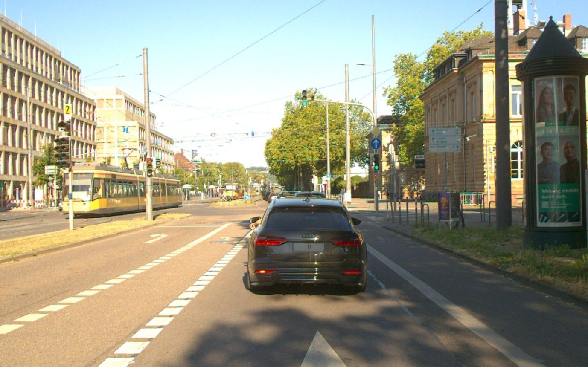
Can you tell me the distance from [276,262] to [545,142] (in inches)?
363

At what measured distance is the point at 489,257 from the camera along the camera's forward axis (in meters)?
14.3

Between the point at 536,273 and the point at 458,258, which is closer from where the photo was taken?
the point at 536,273

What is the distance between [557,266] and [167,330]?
716 centimetres

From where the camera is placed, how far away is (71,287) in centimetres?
1092

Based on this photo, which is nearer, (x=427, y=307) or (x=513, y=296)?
(x=427, y=307)

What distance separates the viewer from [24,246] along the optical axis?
1727cm

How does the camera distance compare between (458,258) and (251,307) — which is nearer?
(251,307)

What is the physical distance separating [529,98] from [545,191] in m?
2.18

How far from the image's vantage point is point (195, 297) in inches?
394

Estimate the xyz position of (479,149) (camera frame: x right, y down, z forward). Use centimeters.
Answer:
(1382, -244, 5131)

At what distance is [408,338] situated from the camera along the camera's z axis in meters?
7.30

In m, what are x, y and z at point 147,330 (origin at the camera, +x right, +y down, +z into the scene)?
(-1.61, 1.55, 7.58)

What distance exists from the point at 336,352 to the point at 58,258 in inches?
418

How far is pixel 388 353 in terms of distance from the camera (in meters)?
6.53

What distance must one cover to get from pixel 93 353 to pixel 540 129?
12.9 metres

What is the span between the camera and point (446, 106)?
59402 mm

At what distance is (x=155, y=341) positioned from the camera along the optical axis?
7023 mm

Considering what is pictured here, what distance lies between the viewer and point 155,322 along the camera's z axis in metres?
8.12

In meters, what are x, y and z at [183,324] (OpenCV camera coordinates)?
(-1.26, 1.53, 7.85)

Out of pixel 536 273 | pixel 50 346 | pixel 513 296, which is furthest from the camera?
pixel 536 273

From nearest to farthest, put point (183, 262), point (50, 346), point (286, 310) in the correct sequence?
point (50, 346)
point (286, 310)
point (183, 262)

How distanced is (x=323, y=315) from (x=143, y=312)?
2.29 meters
